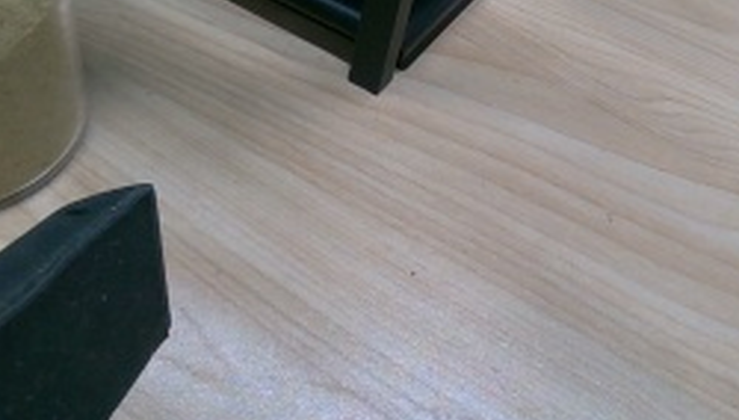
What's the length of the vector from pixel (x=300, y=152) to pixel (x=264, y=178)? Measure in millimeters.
around 8 mm
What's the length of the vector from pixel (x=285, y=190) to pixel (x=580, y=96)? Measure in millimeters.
around 61 mm
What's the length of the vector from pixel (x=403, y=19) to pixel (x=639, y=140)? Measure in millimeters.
around 50 mm
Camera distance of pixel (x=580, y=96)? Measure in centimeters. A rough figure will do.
around 12 cm
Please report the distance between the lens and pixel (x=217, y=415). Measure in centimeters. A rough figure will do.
around 7 cm
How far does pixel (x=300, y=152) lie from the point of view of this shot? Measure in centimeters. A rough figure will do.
around 9 cm
